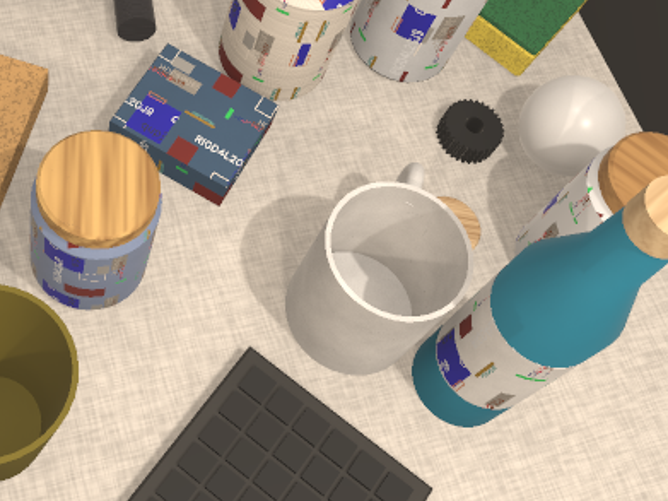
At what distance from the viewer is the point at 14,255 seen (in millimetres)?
579

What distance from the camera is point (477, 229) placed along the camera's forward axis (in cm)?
65.1

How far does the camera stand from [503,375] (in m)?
0.536

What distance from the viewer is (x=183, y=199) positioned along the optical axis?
626mm

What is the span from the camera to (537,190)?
0.702 metres

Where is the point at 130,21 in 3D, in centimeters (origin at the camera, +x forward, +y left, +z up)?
(64.3, 13.3, 15.1)

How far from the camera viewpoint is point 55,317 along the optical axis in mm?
467

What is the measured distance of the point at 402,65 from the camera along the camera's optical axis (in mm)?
689

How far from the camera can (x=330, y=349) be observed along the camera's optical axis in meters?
0.583

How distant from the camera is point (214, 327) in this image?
0.596 m
